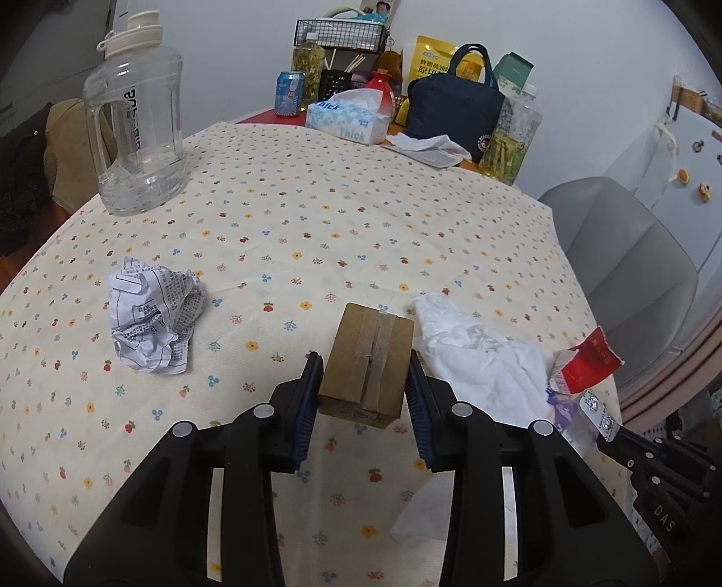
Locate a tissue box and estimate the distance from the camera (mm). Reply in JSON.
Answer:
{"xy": [347, 118], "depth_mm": 421}

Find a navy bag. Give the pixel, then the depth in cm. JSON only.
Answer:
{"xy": [456, 104], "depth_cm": 47.6}

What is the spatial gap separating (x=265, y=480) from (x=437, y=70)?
32.39 inches

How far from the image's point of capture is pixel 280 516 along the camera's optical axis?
9.6cm

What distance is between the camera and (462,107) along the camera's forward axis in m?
0.476

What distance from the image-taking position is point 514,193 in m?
0.449

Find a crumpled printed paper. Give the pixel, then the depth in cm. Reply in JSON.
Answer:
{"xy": [150, 316], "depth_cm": 12.0}

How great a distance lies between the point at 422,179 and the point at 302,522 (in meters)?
0.421

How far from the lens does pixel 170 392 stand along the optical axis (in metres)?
0.124

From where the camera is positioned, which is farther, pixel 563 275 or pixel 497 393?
pixel 563 275

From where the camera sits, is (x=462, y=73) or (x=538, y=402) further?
(x=462, y=73)

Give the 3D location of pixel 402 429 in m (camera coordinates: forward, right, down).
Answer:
(0.142, 0.024, 0.079)

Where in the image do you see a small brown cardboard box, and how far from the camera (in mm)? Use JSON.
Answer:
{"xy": [368, 358], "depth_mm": 108}

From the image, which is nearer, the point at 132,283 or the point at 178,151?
the point at 132,283

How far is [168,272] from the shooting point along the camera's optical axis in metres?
0.113

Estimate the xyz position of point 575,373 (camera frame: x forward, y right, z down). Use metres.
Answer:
(0.187, 0.194, 0.076)

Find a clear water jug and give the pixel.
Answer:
[135,121]

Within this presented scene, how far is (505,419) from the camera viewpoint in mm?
118

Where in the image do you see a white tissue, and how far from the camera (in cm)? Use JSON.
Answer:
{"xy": [478, 356], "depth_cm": 13.9}

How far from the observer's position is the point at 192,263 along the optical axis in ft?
0.632

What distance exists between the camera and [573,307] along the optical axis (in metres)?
0.257

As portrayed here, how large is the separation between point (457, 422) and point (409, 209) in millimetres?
276

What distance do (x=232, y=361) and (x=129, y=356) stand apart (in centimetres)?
6.3
